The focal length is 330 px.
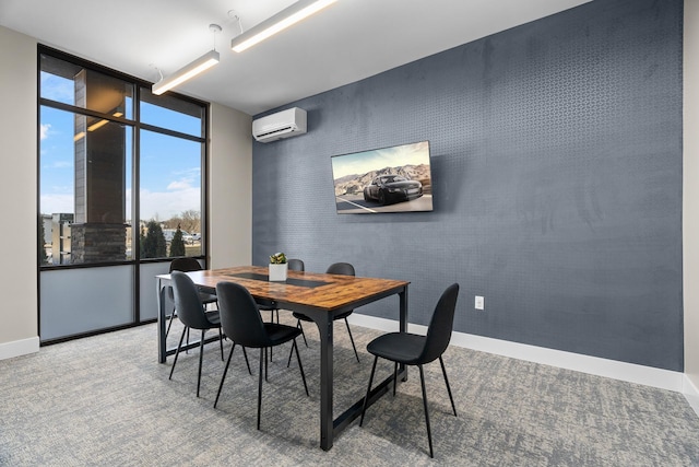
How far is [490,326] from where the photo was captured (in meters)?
3.33

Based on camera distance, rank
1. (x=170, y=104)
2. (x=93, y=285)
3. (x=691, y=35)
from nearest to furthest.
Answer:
(x=691, y=35) < (x=93, y=285) < (x=170, y=104)

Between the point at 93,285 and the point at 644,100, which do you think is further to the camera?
the point at 93,285

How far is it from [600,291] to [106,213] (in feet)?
17.1

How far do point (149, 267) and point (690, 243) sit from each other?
5.46 m

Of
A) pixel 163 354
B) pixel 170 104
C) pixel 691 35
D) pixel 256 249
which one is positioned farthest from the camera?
pixel 256 249

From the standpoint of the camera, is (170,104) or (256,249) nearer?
(170,104)

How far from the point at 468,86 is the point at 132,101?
403 cm

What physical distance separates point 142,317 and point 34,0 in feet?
11.1

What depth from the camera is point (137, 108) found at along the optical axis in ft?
13.9

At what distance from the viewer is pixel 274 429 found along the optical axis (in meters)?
2.05

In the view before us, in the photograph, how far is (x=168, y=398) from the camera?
95.0 inches

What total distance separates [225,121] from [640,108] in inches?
196

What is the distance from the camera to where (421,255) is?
3801mm

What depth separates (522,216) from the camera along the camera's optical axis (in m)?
3.16

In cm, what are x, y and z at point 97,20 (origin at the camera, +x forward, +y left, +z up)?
(302, 228, 193)

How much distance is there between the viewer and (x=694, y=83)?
2.33 m

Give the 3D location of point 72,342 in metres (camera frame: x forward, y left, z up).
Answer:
(3.61, 2.99, -1.18)

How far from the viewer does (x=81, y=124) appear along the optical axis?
3.82 m

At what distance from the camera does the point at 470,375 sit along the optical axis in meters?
2.79

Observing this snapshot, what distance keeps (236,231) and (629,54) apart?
5056 millimetres

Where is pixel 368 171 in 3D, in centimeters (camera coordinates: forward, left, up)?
(396, -23, 74)

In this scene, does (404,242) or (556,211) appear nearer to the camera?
(556,211)
